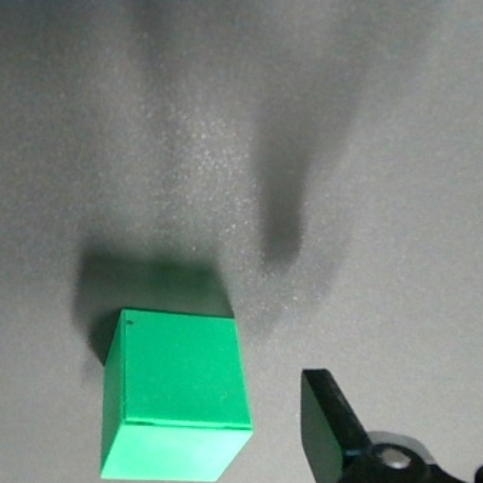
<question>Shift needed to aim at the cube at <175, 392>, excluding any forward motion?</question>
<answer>1.0 centimetres right / 1.5 centimetres up</answer>
